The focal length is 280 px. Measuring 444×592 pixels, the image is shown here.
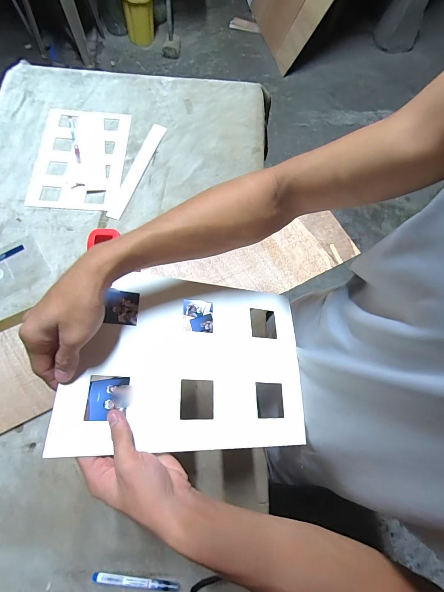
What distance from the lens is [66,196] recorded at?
2.178 feet

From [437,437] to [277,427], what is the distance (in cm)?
19.2

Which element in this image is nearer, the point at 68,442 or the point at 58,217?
the point at 68,442

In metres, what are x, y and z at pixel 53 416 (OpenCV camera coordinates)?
(-0.164, 0.118, 0.272)

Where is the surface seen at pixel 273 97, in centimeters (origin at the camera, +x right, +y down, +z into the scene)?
(34.5, -133.6, 187.2)

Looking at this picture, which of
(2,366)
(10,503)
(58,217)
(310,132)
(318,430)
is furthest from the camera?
(310,132)

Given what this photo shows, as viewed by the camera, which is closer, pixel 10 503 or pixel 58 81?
pixel 10 503

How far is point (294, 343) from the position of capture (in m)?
0.40

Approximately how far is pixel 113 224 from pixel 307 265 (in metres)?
0.45

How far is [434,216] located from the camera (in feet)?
0.61

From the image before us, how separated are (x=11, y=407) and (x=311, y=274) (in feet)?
2.10

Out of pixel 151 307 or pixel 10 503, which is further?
pixel 10 503

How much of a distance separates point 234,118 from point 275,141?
1.12 metres

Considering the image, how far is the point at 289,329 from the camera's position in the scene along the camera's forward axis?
1.332 feet

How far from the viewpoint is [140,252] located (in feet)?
0.91

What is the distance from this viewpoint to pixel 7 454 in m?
0.49

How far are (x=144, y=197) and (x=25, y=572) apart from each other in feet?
2.37

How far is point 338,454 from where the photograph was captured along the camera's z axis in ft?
0.99

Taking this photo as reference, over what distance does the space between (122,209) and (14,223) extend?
242 millimetres

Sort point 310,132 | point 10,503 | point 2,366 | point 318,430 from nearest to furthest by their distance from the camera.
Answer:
1. point 318,430
2. point 10,503
3. point 2,366
4. point 310,132

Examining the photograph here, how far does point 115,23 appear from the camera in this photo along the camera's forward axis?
1.96m

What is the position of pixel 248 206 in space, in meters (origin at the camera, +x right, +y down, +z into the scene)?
(0.029, -0.097, 0.300)

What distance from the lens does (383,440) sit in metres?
0.23
